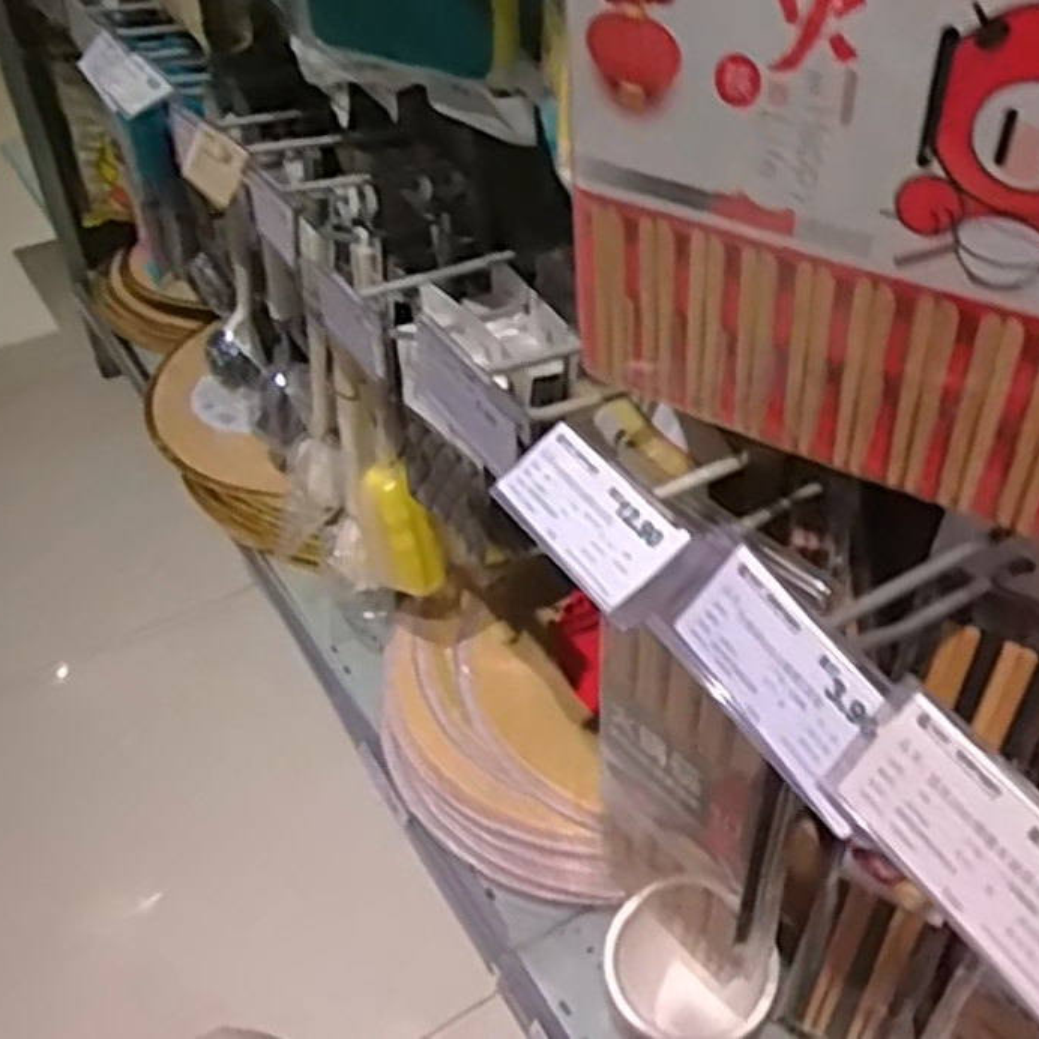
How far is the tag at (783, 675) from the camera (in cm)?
34.5
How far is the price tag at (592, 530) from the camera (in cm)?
40.9
